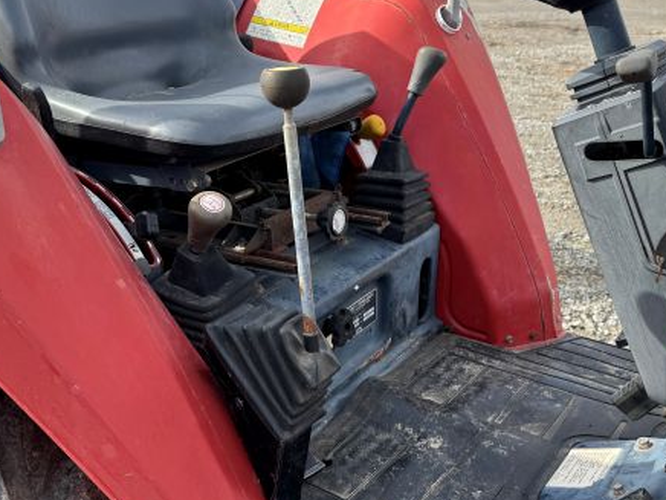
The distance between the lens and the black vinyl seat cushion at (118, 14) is 1.80 metres.
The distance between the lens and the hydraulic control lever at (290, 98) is 1.18 metres.
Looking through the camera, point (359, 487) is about 1.53 metres away.
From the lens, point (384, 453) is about 1.60 metres away.
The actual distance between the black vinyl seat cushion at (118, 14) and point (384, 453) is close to 0.76 metres.
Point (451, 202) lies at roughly 1.96 metres from the camera.
